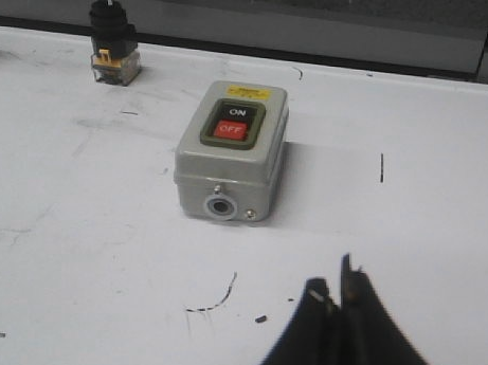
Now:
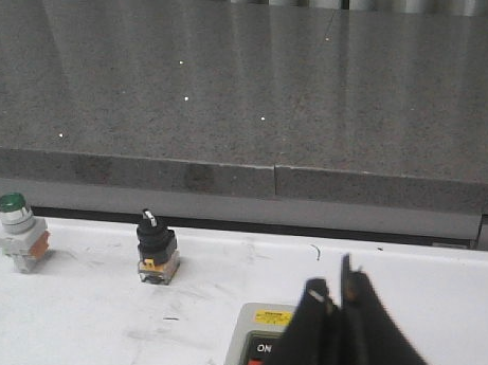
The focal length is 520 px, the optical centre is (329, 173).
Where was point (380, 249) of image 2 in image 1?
[370, 75]
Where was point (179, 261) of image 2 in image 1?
[141, 68]
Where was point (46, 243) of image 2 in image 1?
out of view
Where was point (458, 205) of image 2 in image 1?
[462, 19]
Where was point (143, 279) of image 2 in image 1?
[97, 79]
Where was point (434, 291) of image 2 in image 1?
[429, 110]
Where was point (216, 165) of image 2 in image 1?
out of view
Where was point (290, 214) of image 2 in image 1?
[270, 32]
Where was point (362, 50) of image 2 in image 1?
out of view
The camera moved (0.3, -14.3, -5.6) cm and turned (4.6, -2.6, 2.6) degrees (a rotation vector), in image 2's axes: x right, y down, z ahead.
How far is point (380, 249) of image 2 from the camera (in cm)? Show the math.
Same point in image 1: (370, 75)
Lens distortion: small
With the camera's turn undone = (370, 75) rotated by (-4.6, 2.6, -2.6) degrees = (390, 115)
Shift in y = 115 - 249 = -134 px
Pixels from centre = 115 - 173 = -58 px
Depth = (focal length · move down - pixels from centre · move ahead) / shift = (520 · (-14.3) - (-58) · (-5.6)) / (-134) = (-7436 - 324.8) / (-134) = -7760.8 / (-134) = 57.9 cm
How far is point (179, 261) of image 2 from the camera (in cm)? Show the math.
Same point in image 1: (141, 68)
Lens distortion: small
With the camera's turn undone = (141, 68) rotated by (-4.6, 2.6, -2.6) degrees = (166, 120)
Shift in y = 120 - 261 = -141 px
Pixels from centre = 120 - 173 = -53 px
Depth = (focal length · move down - pixels from centre · move ahead) / shift = (520 · (-14.3) - (-53) · (-5.6)) / (-141) = (-7436 - 296.8) / (-141) = -7732.8 / (-141) = 54.8 cm
